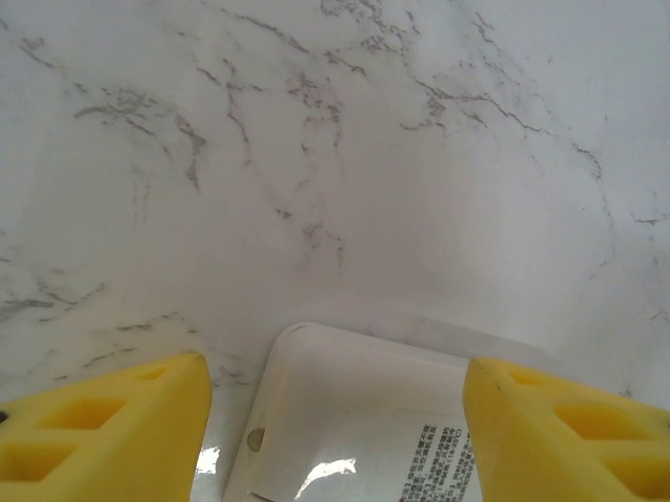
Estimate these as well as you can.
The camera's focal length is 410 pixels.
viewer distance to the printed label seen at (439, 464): 10.1 centimetres.
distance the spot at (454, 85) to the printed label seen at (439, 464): 9.9 centimetres.
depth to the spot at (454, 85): 11.0 centimetres.
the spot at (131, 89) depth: 8.1 centimetres.
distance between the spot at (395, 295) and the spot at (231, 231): 4.7 centimetres.
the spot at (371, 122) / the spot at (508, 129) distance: 4.6 centimetres.
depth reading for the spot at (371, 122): 10.2 centimetres.
